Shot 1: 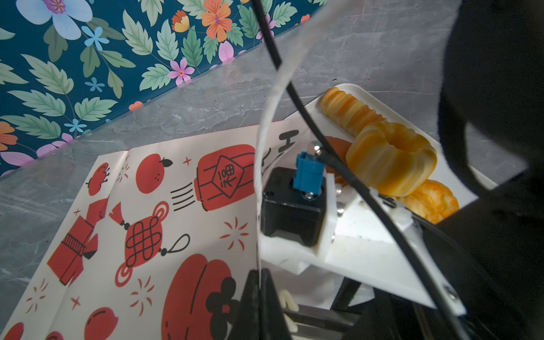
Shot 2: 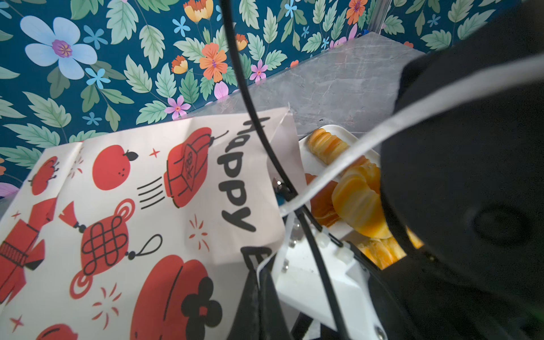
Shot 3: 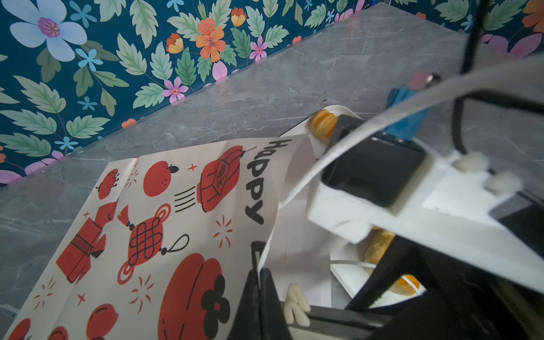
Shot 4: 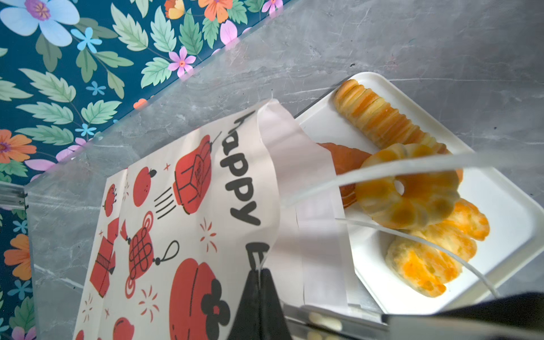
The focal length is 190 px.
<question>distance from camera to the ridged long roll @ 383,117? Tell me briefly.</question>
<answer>Maybe 0.274 m.</answer>
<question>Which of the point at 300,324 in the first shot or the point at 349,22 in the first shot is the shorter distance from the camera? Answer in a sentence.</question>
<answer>It's the point at 300,324 in the first shot.</answer>
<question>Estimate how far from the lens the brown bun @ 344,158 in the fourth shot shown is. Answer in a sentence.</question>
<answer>I'd say 0.252 m.</answer>
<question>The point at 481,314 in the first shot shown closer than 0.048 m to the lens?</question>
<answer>No</answer>
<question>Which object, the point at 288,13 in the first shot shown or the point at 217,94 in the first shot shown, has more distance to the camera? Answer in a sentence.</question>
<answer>The point at 288,13 in the first shot shown is deeper.</answer>
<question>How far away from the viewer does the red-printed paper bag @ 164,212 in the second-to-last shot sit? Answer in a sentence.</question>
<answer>I'd say 0.191 m.</answer>
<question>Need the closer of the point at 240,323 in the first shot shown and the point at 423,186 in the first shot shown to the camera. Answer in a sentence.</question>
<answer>The point at 240,323 in the first shot shown is the nearer one.</answer>
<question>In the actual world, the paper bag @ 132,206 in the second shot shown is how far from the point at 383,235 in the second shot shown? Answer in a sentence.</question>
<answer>My estimate is 0.266 m.</answer>
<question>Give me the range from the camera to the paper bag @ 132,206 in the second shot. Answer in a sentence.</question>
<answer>The paper bag @ 132,206 in the second shot sits about 0.173 m away.</answer>
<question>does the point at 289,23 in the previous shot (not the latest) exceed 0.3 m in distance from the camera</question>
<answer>Yes</answer>
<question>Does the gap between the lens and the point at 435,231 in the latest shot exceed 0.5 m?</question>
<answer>No</answer>
